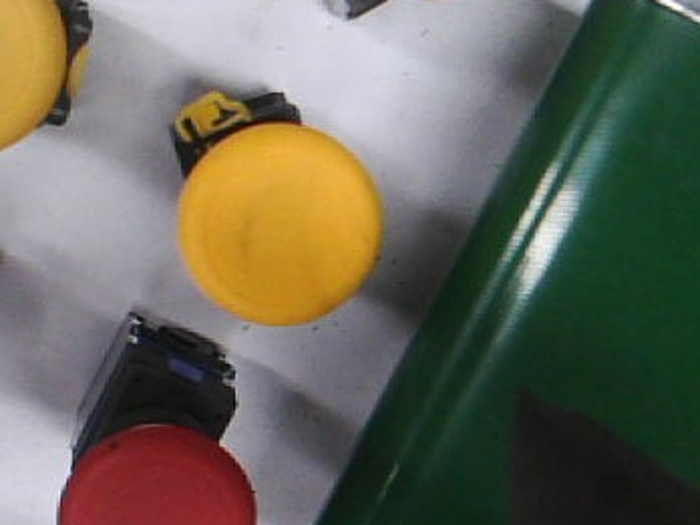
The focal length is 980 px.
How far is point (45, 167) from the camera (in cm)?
24.8
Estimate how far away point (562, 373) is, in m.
0.198
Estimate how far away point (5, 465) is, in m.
0.264
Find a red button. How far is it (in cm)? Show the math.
Position in the image: (157, 503)
Edges: (59, 517), (254, 517)
Apparent span = 254 - 59 = 195 px
True span ~ 3.7 cm
Depth = focal length * true span / apparent span = 980 * 3.7 / 195 = 18.6 cm
